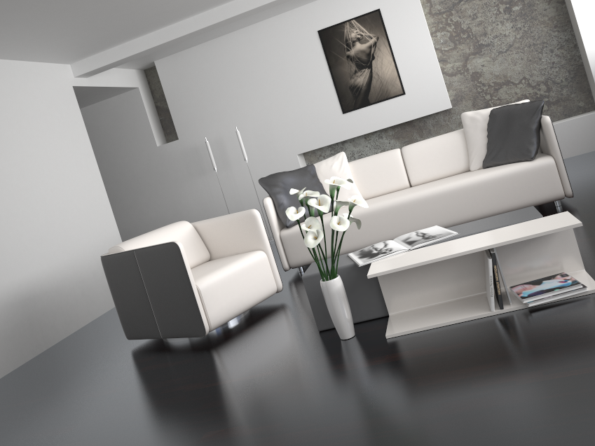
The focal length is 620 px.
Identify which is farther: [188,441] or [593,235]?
[593,235]

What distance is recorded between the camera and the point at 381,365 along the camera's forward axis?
268 cm

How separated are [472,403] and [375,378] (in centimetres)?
52

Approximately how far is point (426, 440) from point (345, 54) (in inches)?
219

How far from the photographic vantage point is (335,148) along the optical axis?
745 cm

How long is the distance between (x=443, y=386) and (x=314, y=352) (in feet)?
2.95

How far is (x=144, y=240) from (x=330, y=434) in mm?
2476

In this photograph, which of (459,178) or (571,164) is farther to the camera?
(571,164)

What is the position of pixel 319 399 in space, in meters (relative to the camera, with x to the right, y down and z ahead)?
(0.09, 0.70, 2.55)

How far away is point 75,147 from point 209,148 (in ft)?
5.57

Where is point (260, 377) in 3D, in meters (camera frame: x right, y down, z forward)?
(-0.18, 0.73, 2.99)

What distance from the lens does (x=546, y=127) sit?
4.36m

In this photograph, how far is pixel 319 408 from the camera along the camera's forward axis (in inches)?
97.1

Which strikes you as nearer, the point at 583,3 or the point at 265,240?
the point at 265,240

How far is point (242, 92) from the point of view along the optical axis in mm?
7299

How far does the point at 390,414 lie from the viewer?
225 centimetres

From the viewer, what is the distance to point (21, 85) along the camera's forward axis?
5539mm

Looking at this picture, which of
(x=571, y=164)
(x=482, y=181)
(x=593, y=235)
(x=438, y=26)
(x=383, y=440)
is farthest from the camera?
(x=438, y=26)

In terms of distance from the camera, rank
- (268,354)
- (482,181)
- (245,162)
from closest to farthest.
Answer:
(268,354)
(482,181)
(245,162)

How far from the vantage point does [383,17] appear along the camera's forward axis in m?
6.73

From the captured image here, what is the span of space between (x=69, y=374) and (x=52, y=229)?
1813mm

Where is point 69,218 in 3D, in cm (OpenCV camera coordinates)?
(-213, -5, 577)

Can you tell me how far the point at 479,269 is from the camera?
310cm
